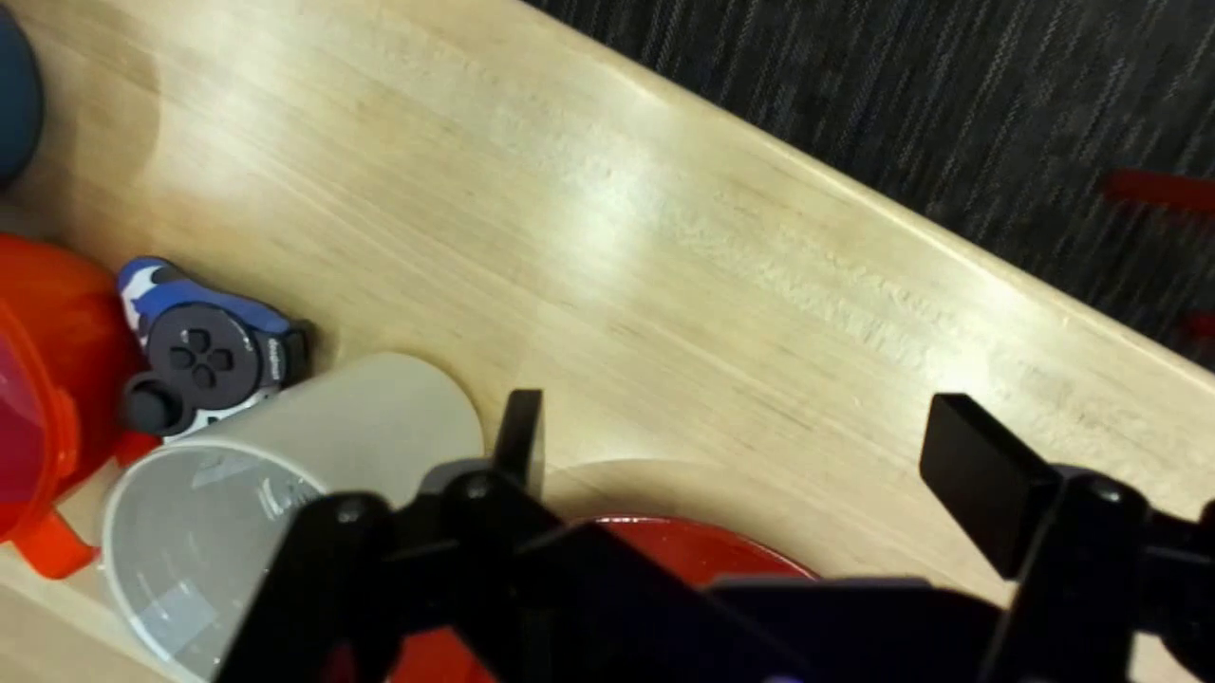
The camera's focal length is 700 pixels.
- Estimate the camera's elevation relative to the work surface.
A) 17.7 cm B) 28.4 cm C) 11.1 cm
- B)
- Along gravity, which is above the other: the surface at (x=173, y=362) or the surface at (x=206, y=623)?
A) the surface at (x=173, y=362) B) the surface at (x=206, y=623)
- B)
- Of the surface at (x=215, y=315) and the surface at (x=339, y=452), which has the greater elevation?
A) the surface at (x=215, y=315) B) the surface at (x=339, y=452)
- B)
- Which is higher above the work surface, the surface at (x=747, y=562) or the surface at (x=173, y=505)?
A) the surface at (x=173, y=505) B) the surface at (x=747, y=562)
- A)
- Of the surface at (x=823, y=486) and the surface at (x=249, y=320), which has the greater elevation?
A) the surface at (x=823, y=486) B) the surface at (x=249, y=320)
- B)
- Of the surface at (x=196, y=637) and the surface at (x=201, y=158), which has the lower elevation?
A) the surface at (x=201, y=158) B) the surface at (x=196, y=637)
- A)
